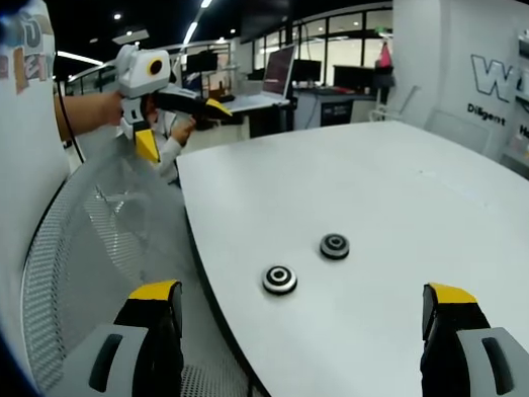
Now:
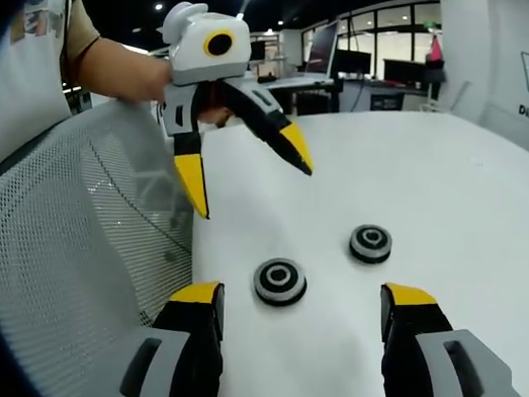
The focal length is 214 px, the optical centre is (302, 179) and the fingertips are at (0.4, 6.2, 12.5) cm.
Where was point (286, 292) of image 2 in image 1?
[284, 286]
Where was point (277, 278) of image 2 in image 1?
[278, 276]
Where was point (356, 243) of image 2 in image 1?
[325, 247]
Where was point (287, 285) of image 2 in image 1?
[285, 280]
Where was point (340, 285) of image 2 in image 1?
[318, 278]
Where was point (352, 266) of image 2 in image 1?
[324, 263]
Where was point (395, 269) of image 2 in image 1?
[354, 262]
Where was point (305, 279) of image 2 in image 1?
[296, 276]
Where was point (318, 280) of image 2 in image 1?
[302, 276]
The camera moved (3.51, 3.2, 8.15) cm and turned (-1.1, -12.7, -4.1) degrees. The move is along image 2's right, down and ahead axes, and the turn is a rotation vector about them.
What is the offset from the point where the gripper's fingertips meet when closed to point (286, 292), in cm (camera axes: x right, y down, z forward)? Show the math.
Match in image 1: (284, 286)
Lens distortion: large, but it has little effect on this depth
Without the rotation = (284, 286) rotated by (1.1, 12.7, 4.1) degrees = (324, 281)
Parallax in x = 324 - 286 = 38 px
Pixels from centre = 324 - 302 = 22 px
Depth = (focal length × move right - pixels from centre × move ahead) / parallax = (214 × 3.51 - 22 × 8.15) / 38 = (751.14 - 179.3) / 38 = 571.84 / 38 = 15.0 cm
Right of the camera ≈ -1.3 cm
Down from the camera ≈ 8.8 cm
Offset = (right, down, depth) - fingertips = (-1.3, 8.8, 15.0) - (0.4, 6.2, 12.5) = (-1.7, 2.6, 2.5) cm
If I closed now, would that point be between the fingertips? no
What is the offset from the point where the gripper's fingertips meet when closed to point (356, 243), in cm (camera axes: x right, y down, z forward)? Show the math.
Match in image 1: (325, 247)
Lens distortion: too large to triangulate
Depth by eye ≈ 19.2 cm
Right of the camera ≈ 5.1 cm
Down from the camera ≈ 6.0 cm
Offset = (right, down, depth) - fingertips = (5.1, 6.0, 19.2) - (0.4, 6.2, 12.5) = (4.7, -0.2, 6.7) cm
If I closed now, would that point be between the fingertips? no
